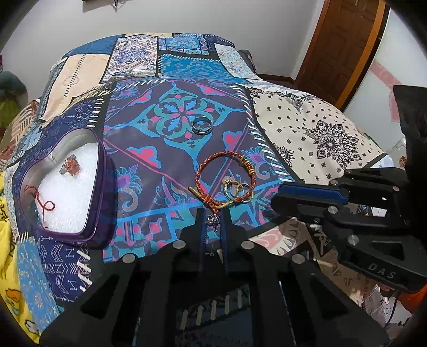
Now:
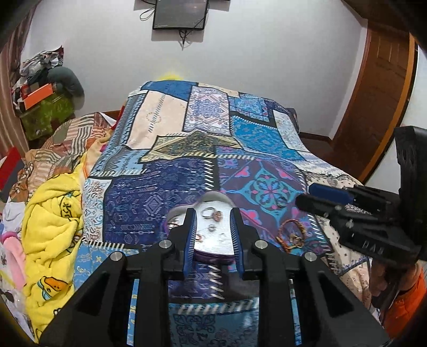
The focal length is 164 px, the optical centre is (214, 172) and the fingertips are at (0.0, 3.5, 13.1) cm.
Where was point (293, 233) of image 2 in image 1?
[231, 176]
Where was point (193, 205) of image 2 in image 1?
[49, 157]
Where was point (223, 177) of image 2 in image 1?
[111, 111]
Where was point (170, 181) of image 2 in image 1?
[50, 137]
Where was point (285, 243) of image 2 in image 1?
[212, 197]
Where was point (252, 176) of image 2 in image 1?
[154, 99]
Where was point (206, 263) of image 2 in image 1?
[74, 246]
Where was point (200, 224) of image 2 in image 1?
[56, 184]
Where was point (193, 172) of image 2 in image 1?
[79, 117]
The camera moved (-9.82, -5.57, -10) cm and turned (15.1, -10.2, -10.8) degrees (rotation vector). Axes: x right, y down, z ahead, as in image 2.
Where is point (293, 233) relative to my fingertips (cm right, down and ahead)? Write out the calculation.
In image 1: (231, 176)
Lens distortion: too large to triangulate
Depth by eye ≈ 24.2 cm
Right of the camera ≈ 13.6 cm
Down from the camera ≈ 10.4 cm
From the fingertips = (right, down, depth) − fingertips = (13.6, 10.4, 24.2) − (0.0, 3.5, 13.1) = (13.6, 6.9, 11.1) cm
Between the fingers? no
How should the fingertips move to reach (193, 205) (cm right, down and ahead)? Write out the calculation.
In image 1: (49, 157)
Lens distortion: too large to triangulate
Depth by eye ≈ 21.7 cm
Right of the camera = (x − centre x) × depth ÷ focal length = (193 − 214) × 21.7 ÷ 164 = -2.8 cm
Down from the camera = (y − centre y) × depth ÷ focal length = (205 − 172) × 21.7 ÷ 164 = 4.4 cm
From the fingertips = (right, down, depth) − fingertips = (-2.8, 4.4, 21.7) − (0.0, 3.5, 13.1) = (-2.8, 0.9, 8.6) cm
Between the fingers? no
